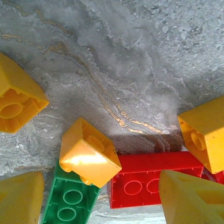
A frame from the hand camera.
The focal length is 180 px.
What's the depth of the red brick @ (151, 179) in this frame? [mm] Around 125mm.
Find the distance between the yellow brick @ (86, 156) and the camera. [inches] The depth is 4.0in.
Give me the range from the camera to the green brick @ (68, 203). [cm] Estimated at 12.2cm.
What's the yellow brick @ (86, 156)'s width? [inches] 1.7in, roughly.
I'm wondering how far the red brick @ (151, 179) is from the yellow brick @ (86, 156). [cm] Looks like 5.5cm.
